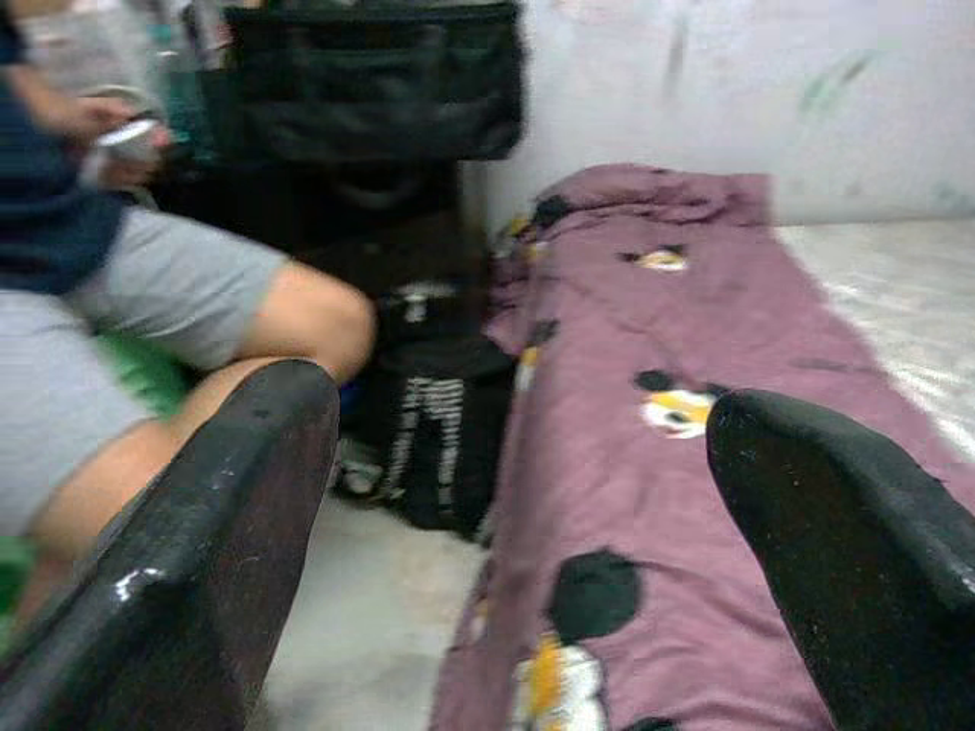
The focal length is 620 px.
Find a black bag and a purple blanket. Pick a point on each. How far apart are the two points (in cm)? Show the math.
Black bag: at (404, 82), depth ≈ 89.7 cm
Purple blanket: at (620, 612), depth ≈ 50.0 cm
Gap in the image plane ≈ 65.9 cm
Depth gap = 89.7 − 50.0 = 39.7 cm
Straight-line distance = √(gap in the image plane² + depth gap²) = √(65.9² + 39.7²) = 76.9 cm
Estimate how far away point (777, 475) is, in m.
0.08
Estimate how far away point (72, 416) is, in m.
0.52
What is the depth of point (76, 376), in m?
0.54
